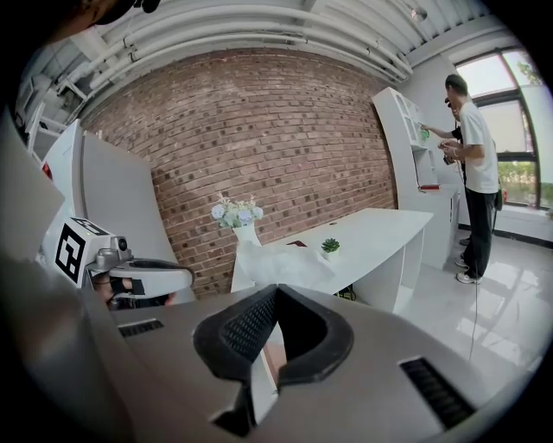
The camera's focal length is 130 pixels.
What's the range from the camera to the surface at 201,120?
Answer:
0.694 m
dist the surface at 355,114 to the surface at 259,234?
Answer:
1.486 m
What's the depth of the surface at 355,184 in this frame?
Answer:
1.061 m
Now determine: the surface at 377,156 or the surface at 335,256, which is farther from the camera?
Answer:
The surface at 377,156
